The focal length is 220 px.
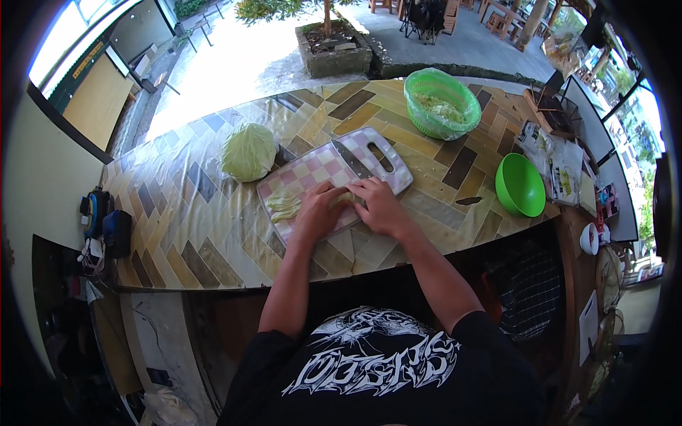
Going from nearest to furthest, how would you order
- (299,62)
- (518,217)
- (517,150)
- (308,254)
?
1. (308,254)
2. (518,217)
3. (517,150)
4. (299,62)

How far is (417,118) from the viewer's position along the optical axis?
0.503 m

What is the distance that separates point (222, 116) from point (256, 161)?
333 millimetres

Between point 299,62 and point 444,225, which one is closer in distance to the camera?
point 444,225

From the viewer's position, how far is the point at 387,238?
1.623 ft

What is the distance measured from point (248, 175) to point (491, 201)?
66.2cm

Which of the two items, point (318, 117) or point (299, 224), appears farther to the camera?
point (318, 117)

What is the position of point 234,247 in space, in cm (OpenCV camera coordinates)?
(-25.8, 10.1, 49.3)

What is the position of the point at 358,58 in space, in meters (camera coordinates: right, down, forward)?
(0.206, -1.525, 1.863)

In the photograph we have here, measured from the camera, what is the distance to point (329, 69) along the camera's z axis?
6.349 ft

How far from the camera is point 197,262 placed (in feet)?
1.571

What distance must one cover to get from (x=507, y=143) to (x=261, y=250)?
2.816ft

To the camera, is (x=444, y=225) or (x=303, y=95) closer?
(x=444, y=225)

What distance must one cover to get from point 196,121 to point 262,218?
0.503 metres

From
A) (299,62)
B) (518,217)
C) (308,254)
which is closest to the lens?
(308,254)

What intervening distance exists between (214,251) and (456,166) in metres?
0.700

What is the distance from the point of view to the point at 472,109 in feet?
1.659

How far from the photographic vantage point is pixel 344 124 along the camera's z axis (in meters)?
0.602

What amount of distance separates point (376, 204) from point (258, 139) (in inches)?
12.60

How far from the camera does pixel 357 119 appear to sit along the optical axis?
0.609m

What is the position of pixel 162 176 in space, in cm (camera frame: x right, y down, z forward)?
(-61.9, -10.8, 57.7)

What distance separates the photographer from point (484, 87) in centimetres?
67.6

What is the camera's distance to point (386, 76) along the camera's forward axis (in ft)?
7.243
